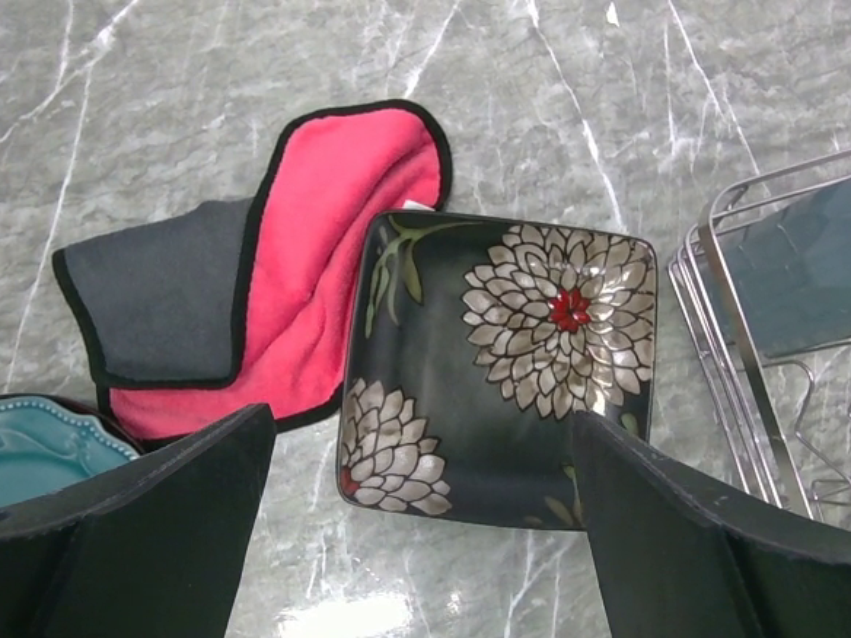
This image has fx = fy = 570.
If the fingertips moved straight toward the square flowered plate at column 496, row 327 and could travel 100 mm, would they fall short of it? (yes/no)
Yes
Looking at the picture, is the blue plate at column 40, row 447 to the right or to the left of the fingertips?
Left
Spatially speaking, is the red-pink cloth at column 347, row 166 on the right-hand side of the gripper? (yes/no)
No
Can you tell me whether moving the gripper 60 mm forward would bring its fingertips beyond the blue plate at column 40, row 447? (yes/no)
No
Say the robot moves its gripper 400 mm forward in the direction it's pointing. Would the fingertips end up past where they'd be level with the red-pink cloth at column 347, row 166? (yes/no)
Yes
